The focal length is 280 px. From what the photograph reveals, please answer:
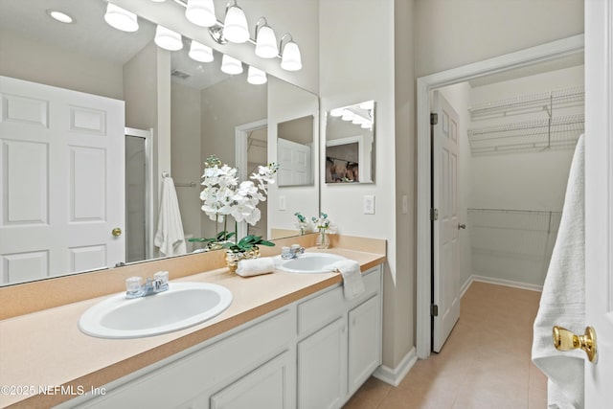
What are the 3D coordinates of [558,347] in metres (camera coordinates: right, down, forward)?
(0.51, 0.29, 0.57)

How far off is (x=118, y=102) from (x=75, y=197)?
0.41 metres

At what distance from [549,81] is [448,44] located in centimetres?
249

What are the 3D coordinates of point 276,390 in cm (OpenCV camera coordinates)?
(-12, 71, 107)

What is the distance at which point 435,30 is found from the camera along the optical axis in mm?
2053

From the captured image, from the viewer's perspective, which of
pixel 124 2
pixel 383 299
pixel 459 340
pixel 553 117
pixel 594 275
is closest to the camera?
pixel 594 275

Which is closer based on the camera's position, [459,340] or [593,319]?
[593,319]

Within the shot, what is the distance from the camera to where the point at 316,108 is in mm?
2217

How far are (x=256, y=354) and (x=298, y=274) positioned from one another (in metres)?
0.47

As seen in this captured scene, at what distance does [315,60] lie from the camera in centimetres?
221

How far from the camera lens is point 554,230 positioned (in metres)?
3.46

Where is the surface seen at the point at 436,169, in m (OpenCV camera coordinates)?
(0.98, -0.27, 2.13)

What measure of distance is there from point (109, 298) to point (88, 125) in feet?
2.17

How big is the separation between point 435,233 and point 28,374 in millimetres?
2210

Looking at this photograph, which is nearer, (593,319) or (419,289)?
(593,319)

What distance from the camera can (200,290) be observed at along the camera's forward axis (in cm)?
115

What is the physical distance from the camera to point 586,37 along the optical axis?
57cm

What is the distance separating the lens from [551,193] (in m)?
3.49

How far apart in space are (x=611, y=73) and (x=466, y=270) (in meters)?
3.86

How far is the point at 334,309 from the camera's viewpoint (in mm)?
1400

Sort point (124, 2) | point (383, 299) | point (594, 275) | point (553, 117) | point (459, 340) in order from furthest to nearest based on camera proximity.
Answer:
point (553, 117) > point (459, 340) > point (383, 299) > point (124, 2) > point (594, 275)

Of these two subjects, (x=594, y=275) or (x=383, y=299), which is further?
(x=383, y=299)

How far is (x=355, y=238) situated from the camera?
1985 mm
